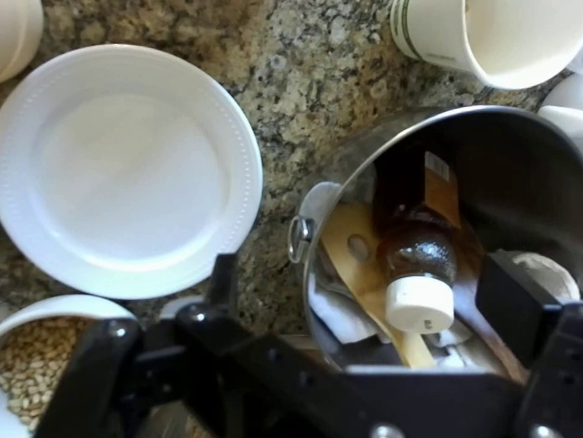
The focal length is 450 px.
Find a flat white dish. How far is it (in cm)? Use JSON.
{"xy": [130, 176], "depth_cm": 33.0}
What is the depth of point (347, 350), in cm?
32.4
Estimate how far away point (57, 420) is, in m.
0.081
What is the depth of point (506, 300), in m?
0.141
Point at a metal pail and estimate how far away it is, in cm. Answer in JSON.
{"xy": [537, 158], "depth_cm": 28.0}
